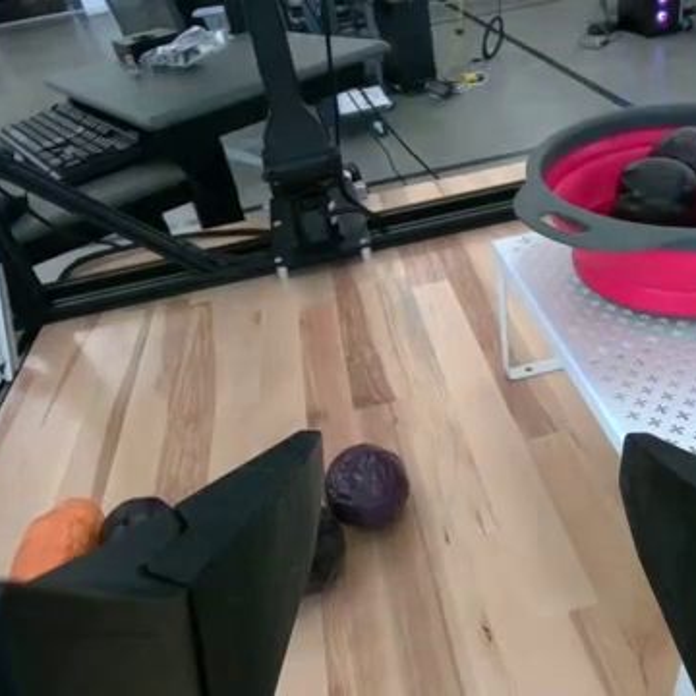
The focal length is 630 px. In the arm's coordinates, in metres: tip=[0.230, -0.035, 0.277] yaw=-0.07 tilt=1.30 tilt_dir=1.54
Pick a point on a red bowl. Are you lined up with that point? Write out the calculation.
Red bowl: pixel (685, 277)
Where the gripper would land if lowered vertically: below the image
Error right in the image: about 0.127 m
Error up in the image: about 0.226 m
Image right, in the arm's axes = (cos(yaw), sin(yaw)) = (cos(-0.07), sin(-0.07)) = (0.998, -0.070)
Image up, in the arm's axes = (-sin(yaw), cos(yaw)) = (0.070, 0.998)
Move = error right * image right + error up * image up = 0.127 * (0.998, -0.070) + 0.226 * (0.070, 0.998) = (0.143, 0.217) m
Goal = tip + move = (0.230, -0.035) + (0.143, 0.217) = (0.373, 0.182) m
Distance to move = sqrt(0.143^2 + 0.217^2) = 0.260 m
Lined up (within 0.02 m)? 0.260 >= 0.02, so no
